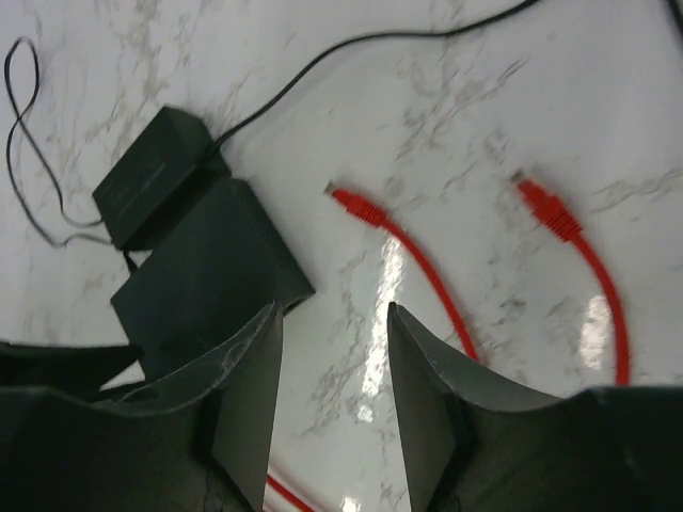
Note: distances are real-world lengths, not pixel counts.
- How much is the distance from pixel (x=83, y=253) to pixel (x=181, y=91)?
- Approximately 19.0 centimetres.
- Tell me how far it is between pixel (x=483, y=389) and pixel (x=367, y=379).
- Approximately 19.7 centimetres.
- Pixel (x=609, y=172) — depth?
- Approximately 20.2 centimetres.
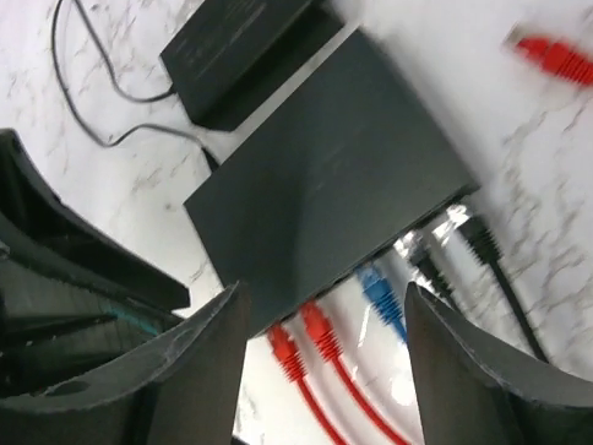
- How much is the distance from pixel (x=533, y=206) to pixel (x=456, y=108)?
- Approximately 6.2 centimetres.
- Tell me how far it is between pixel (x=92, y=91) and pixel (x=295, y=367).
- Approximately 29.3 centimetres.
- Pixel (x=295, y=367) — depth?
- Approximately 27.8 centimetres.
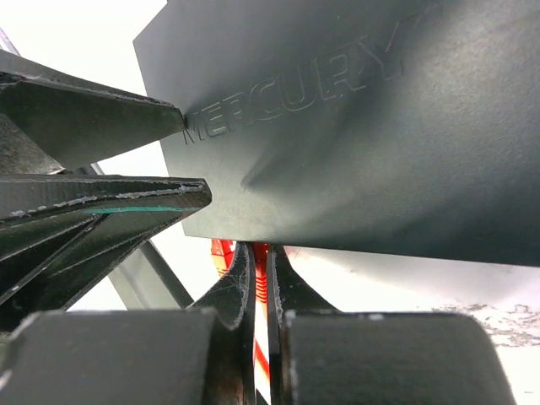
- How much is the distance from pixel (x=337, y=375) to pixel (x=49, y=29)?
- Approximately 40.2 centimetres.
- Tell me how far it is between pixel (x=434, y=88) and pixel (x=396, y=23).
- Approximately 1.6 centimetres.
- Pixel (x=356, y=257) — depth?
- Approximately 12.8 centimetres.
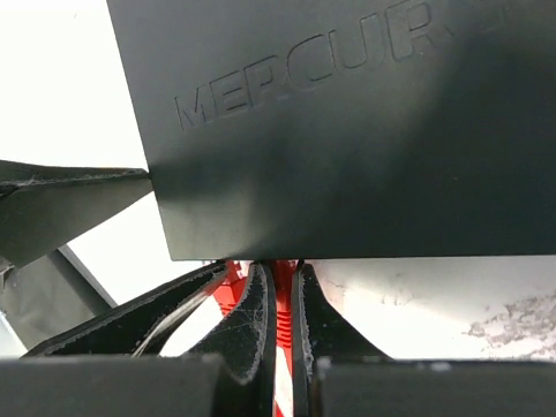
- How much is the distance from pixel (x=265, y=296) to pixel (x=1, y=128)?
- Approximately 28.5 centimetres.
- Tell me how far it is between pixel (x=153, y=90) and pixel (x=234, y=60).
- Approximately 4.1 centimetres.
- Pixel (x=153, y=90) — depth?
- Approximately 15.1 centimetres.
